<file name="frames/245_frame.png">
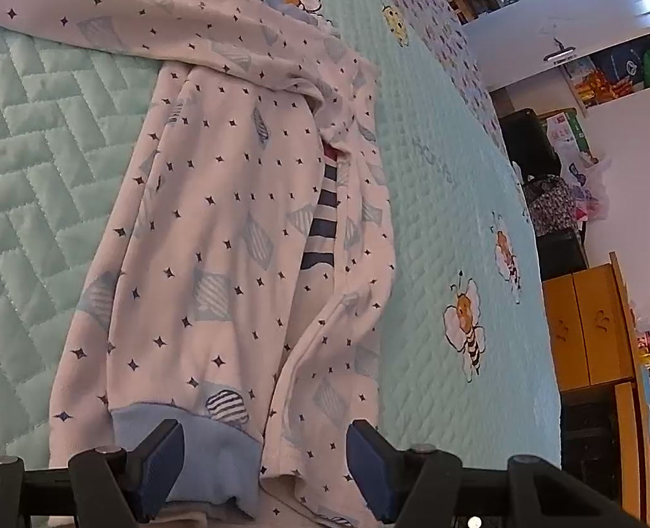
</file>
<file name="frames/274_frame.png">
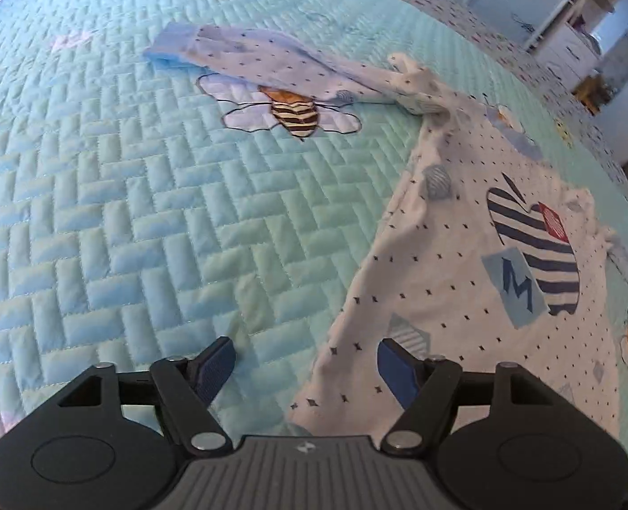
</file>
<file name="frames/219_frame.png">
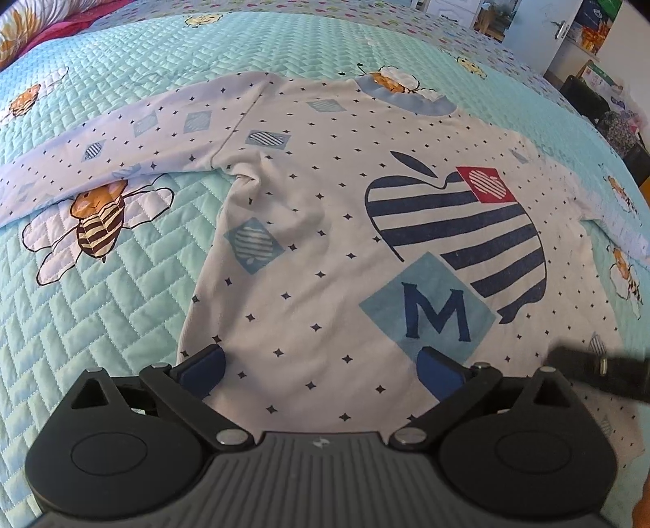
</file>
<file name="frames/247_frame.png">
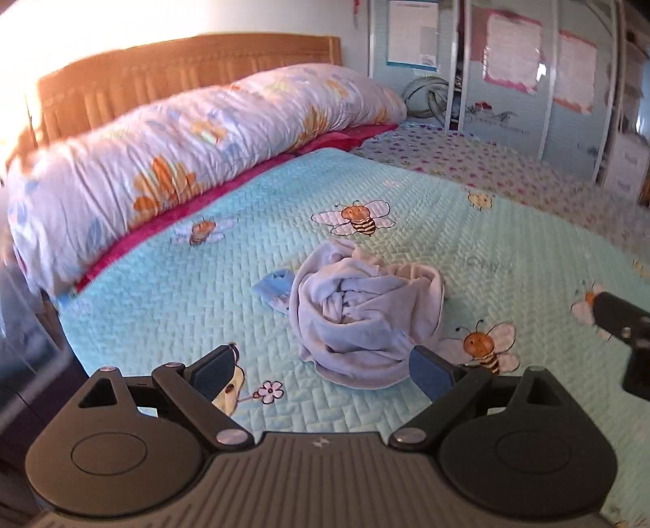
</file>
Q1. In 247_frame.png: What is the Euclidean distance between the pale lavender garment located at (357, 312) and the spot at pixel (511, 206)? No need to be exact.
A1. 28 inches

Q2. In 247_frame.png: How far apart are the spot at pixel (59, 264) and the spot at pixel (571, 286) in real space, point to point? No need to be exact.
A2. 39 inches

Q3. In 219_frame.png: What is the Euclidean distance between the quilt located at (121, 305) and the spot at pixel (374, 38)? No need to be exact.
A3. 24 inches

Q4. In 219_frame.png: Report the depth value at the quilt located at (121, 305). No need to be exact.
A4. 6 inches

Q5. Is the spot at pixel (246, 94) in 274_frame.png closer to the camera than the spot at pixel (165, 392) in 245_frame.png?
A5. no

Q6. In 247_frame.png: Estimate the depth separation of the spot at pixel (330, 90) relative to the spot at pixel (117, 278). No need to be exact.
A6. 19 inches

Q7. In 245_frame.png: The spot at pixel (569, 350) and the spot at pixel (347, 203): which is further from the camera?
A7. the spot at pixel (569, 350)

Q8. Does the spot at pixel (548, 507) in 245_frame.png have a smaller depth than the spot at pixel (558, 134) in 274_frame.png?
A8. yes

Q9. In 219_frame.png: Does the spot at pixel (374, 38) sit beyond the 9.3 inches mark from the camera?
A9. yes

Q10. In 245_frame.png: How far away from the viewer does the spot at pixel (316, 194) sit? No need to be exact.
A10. 13 inches

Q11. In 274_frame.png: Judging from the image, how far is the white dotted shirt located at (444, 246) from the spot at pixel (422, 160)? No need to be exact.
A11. 3 inches

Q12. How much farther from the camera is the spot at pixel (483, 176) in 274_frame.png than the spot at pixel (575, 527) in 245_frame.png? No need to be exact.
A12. 9 inches

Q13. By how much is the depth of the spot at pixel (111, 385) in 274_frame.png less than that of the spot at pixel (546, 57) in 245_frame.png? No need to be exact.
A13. 94 inches

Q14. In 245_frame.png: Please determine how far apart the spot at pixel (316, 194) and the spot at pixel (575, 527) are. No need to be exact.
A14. 11 inches

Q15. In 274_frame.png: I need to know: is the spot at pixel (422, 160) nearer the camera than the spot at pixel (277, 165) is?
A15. no

